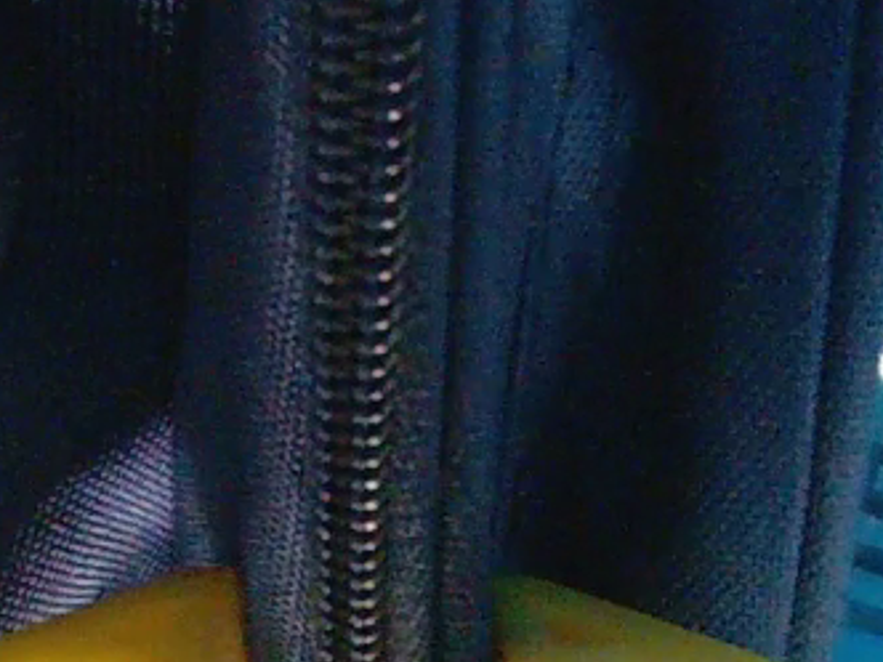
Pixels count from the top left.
vertical gripper-frame offset to the zipper track located at (357, 142)? Up by 1.8in.
In this picture, how far from the camera is the zipper track located at (357, 142)? 2.9in.
